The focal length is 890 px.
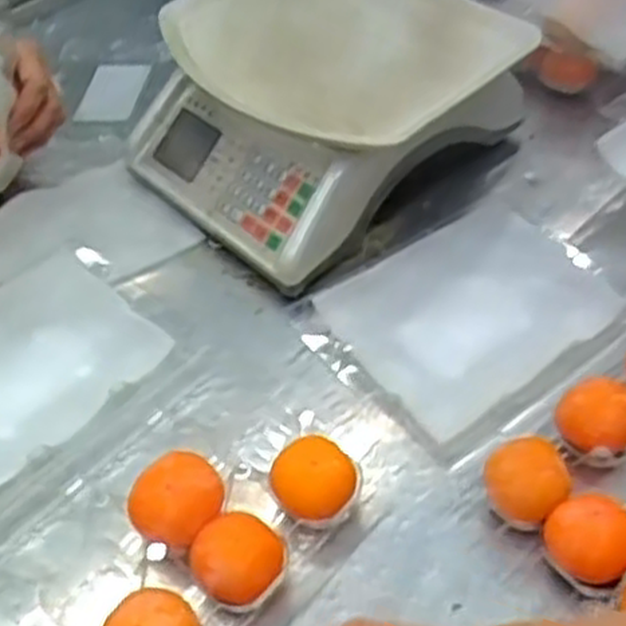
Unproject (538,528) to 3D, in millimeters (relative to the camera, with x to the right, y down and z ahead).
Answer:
(139, 133, 557)

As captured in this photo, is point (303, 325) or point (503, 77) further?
point (503, 77)

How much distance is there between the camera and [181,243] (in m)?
0.764

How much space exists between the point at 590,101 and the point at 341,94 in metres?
0.270

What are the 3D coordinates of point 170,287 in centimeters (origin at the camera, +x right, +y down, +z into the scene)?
(-11.4, -2.1, 72.1)

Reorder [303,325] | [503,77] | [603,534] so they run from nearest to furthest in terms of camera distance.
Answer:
[603,534]
[303,325]
[503,77]

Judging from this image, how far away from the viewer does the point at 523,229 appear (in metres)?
0.720

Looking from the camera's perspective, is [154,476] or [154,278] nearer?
[154,476]

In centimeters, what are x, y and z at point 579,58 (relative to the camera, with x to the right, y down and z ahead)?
(24.6, -23.5, 80.7)

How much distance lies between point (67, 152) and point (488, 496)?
540 millimetres

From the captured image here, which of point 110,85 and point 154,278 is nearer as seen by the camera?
point 154,278

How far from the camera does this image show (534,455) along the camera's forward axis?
0.556 m

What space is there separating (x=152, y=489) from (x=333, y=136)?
288mm

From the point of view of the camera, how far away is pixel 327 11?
0.750 metres

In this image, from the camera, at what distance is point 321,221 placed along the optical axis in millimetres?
677

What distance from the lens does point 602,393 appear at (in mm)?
577

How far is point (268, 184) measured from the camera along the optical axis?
724 mm

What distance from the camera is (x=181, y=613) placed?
51.3 centimetres

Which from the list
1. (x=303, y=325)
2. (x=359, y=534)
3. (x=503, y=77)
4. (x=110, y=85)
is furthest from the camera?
(x=110, y=85)

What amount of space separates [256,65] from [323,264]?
6.75 inches

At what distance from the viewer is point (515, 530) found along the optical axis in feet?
1.843

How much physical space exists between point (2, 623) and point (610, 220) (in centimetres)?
54.4

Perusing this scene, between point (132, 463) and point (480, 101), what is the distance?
15.88 inches
